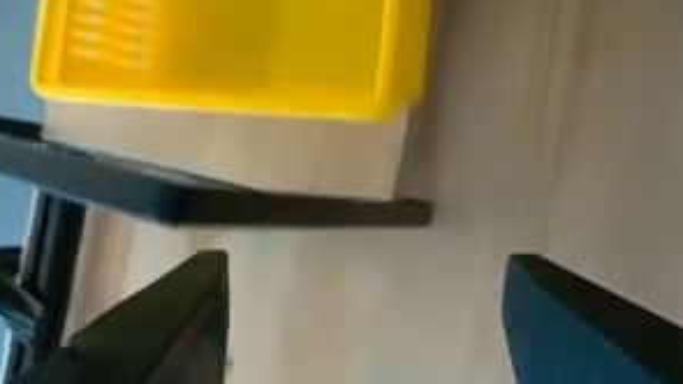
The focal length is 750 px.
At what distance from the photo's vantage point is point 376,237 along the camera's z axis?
344 millimetres

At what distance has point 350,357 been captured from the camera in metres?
0.348

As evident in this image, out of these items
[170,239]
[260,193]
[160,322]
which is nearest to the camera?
[160,322]

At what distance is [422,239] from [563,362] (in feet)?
0.807

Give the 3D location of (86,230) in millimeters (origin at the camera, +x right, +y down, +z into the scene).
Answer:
(-146, 22, 425)

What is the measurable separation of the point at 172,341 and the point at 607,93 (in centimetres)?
26.3

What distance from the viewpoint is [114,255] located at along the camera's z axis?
1.360ft

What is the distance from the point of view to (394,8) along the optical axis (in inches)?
8.68

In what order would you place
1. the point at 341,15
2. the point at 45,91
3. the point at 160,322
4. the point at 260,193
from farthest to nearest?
1. the point at 341,15
2. the point at 45,91
3. the point at 260,193
4. the point at 160,322

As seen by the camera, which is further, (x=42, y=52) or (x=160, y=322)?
(x=42, y=52)

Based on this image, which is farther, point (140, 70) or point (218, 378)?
point (140, 70)

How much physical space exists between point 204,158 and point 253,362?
10.6 cm

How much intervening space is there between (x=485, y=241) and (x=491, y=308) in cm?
2.8

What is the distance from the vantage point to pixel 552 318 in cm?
9.1

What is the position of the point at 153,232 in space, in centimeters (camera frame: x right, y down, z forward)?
(-10.2, 2.2, 40.3)

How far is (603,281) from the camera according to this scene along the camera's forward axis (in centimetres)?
30.0

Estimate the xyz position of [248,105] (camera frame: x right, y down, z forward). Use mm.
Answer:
(-32, -30, 254)

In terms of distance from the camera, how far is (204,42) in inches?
13.37

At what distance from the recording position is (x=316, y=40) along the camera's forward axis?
1.059 ft

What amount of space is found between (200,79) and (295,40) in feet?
0.157

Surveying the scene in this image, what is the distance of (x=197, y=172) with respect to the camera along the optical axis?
340 millimetres

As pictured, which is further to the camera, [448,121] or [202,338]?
[448,121]
